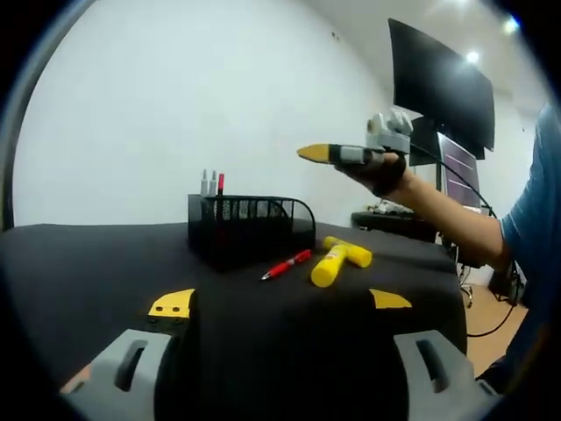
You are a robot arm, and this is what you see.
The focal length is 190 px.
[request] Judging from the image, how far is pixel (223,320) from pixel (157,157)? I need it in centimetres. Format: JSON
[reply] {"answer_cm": 53}
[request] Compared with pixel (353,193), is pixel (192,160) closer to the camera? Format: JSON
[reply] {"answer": true}
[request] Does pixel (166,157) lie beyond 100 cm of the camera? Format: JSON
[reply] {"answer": false}
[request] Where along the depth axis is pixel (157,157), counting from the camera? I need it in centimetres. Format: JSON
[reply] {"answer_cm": 45}
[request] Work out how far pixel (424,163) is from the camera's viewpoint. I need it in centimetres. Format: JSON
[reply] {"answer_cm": 89}
